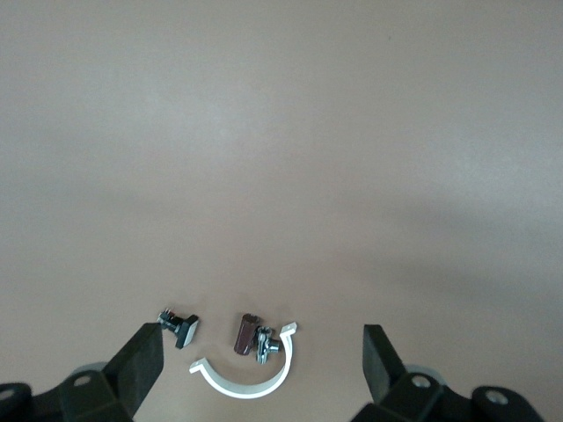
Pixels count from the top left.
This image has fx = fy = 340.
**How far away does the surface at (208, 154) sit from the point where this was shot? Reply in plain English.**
Its depth is about 52.8 centimeters.

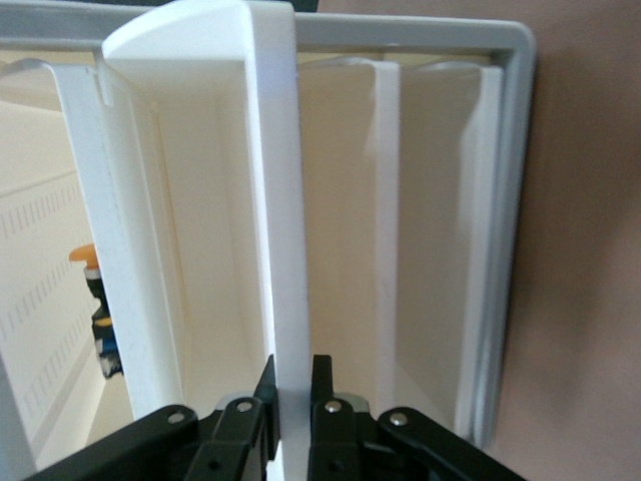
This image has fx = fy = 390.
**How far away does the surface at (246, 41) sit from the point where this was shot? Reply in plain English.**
Its depth is about 10.6 centimeters.

